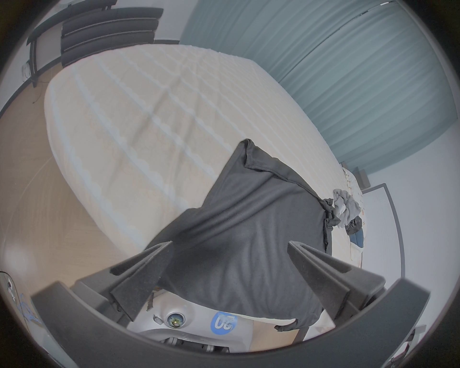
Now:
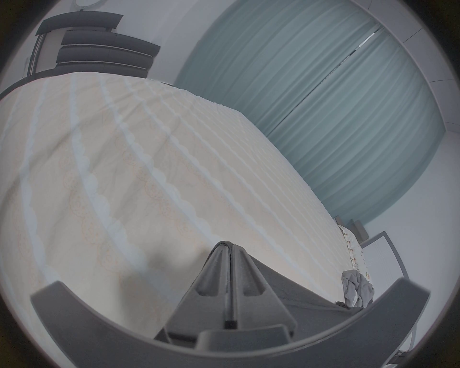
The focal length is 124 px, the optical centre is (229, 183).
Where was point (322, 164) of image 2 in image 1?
[331, 110]
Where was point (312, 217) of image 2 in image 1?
[310, 142]
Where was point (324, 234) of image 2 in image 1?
[320, 157]
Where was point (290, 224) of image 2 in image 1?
[288, 133]
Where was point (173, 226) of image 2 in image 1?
[235, 111]
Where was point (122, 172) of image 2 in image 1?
[211, 93]
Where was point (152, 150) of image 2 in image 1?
[217, 86]
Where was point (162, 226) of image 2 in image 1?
[232, 111]
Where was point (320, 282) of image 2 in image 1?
[309, 171]
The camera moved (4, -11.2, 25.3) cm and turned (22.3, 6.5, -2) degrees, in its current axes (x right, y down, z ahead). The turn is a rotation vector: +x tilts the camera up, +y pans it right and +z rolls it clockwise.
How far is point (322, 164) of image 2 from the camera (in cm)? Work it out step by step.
Match in image 1: (331, 110)
Lens distortion: too large to triangulate
Estimated depth: about 110.4 cm
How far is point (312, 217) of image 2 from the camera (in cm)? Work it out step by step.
Match in image 1: (310, 142)
Lens distortion: too large to triangulate
Estimated depth: about 46.5 cm
